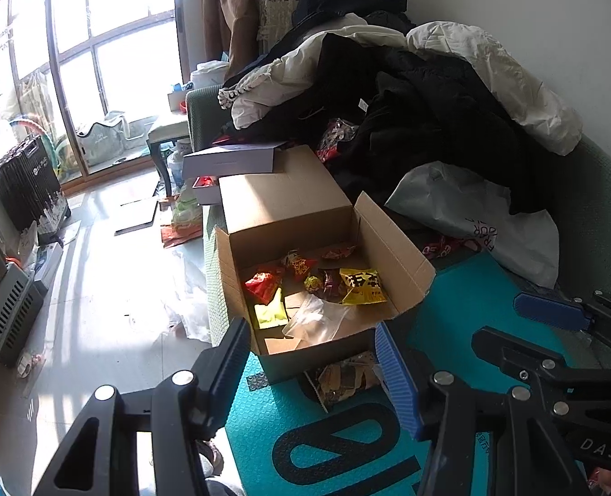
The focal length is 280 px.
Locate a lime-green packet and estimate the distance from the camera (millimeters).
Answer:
(271, 314), 419 millimeters

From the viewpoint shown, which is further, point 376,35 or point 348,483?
point 376,35

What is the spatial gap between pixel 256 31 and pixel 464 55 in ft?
3.210

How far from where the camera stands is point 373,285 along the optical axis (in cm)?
43.3

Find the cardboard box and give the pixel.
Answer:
(312, 213)

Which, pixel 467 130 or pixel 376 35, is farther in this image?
pixel 376 35

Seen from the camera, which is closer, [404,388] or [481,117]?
[404,388]

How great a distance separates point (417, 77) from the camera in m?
0.404

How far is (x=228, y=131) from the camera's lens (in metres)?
0.755

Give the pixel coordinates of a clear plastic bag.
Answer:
(316, 322)

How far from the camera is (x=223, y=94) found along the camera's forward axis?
690 mm

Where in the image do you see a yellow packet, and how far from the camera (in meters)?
(363, 286), 0.429 meters

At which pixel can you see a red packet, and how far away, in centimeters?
(263,284), 44.1 centimeters

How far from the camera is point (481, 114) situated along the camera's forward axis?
34.7 centimetres

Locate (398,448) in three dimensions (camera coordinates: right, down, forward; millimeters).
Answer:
(118, 257, 275)

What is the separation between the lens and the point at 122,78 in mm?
1903

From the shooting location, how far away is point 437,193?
475mm

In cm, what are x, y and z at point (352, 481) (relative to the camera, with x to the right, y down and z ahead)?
(5.6, 28.7, 24.8)

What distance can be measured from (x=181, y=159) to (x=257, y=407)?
144.5 centimetres

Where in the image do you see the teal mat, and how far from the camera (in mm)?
[357,458], 270 mm

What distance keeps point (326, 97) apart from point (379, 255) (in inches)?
16.21

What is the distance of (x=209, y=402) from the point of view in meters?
0.070

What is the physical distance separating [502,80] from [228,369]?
599 mm
